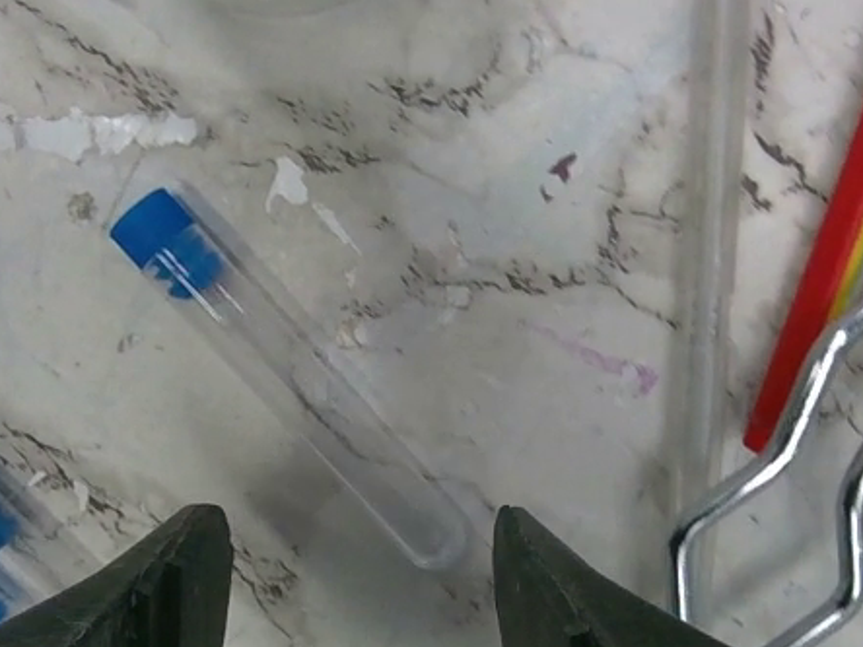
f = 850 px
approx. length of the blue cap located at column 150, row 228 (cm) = 1.8
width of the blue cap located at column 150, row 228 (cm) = 1.1
